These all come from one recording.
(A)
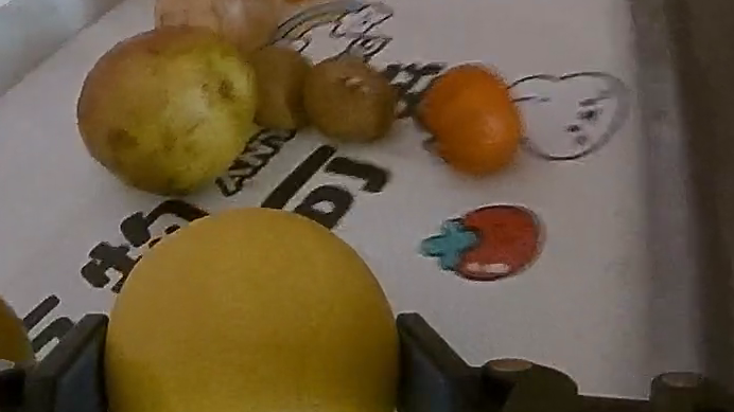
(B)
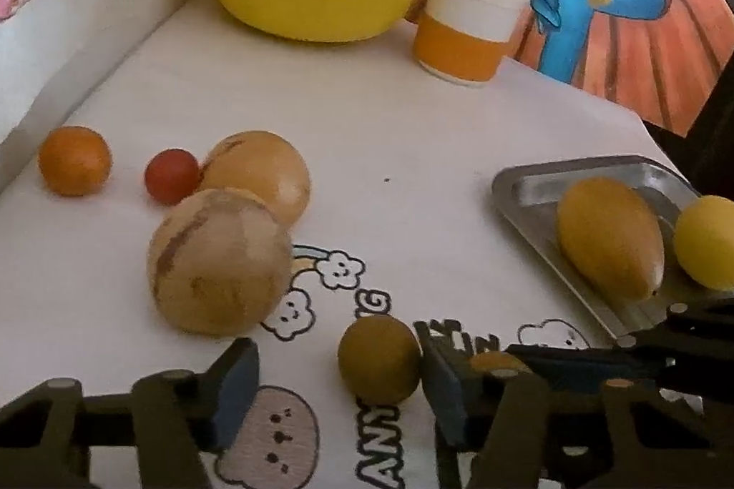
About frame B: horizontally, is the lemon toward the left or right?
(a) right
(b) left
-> a
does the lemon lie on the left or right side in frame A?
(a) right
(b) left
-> b
